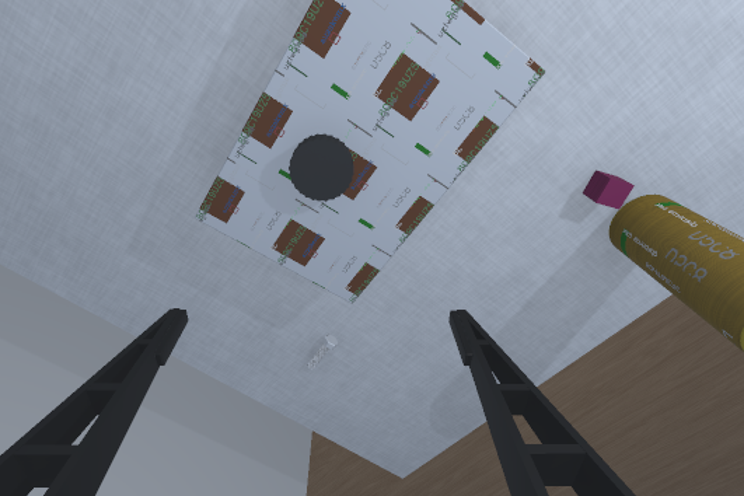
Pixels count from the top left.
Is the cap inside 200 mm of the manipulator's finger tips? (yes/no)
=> yes
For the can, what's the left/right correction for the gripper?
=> 229 mm right
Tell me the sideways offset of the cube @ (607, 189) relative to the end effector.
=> 204 mm right
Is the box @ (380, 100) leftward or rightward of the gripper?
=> right
